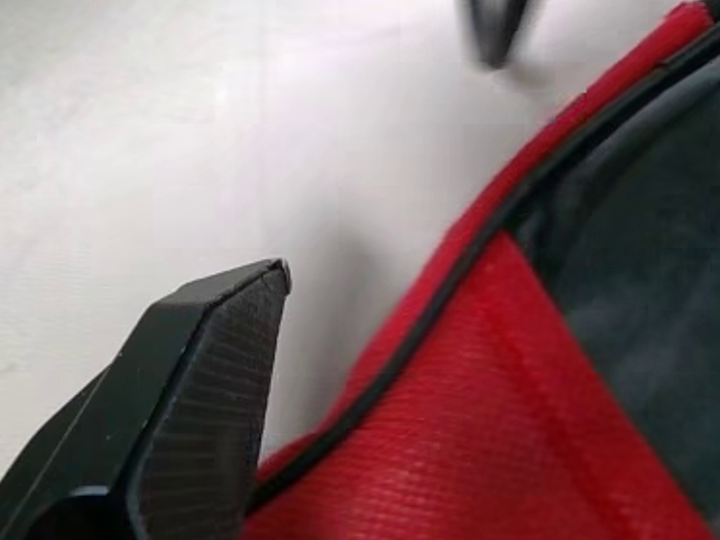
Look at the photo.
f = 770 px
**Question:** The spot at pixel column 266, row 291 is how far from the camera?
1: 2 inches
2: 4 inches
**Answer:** 2: 4 inches

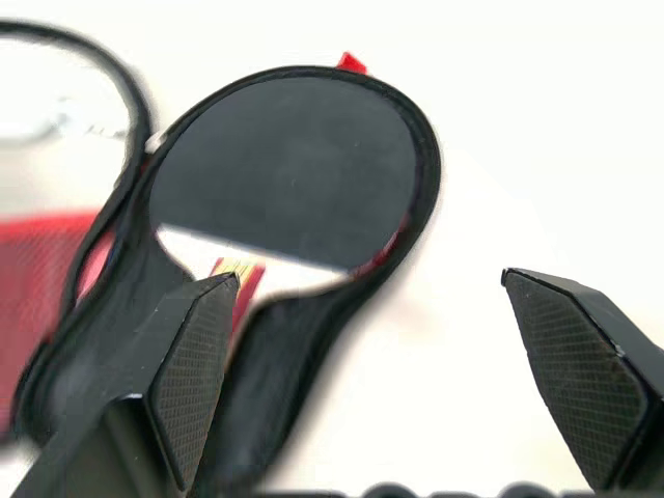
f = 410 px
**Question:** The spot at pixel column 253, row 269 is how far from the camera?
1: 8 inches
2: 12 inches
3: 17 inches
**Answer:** 1: 8 inches

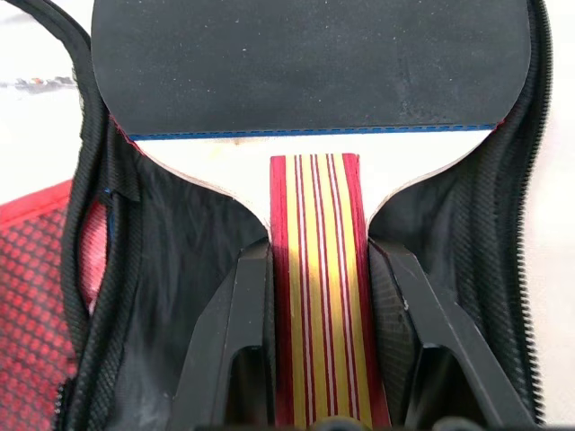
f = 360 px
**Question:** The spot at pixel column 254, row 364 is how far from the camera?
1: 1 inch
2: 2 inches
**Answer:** 2: 2 inches

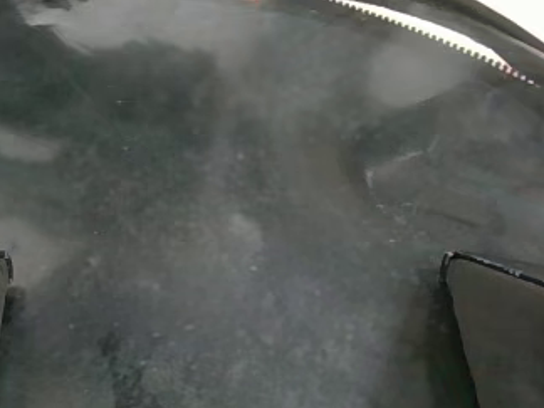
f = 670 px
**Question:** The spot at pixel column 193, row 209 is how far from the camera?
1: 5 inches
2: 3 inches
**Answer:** 1: 5 inches

